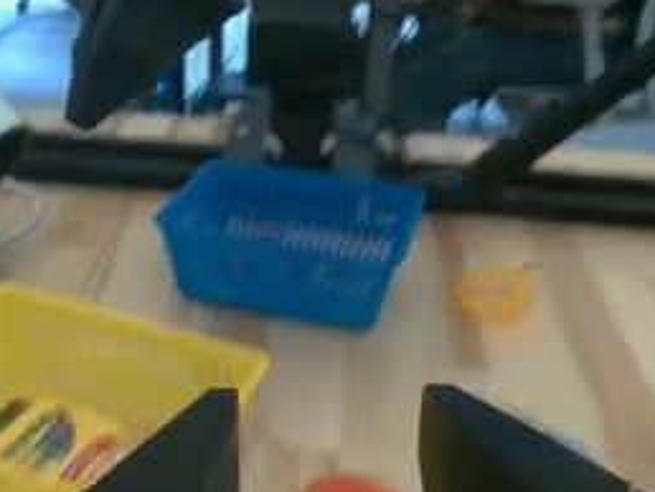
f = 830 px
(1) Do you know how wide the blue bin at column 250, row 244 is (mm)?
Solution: about 147 mm
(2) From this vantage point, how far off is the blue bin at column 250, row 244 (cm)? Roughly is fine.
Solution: about 49 cm
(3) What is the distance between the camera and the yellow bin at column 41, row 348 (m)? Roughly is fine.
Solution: about 0.42 m
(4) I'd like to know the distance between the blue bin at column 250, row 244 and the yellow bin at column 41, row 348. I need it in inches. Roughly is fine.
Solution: about 5 in
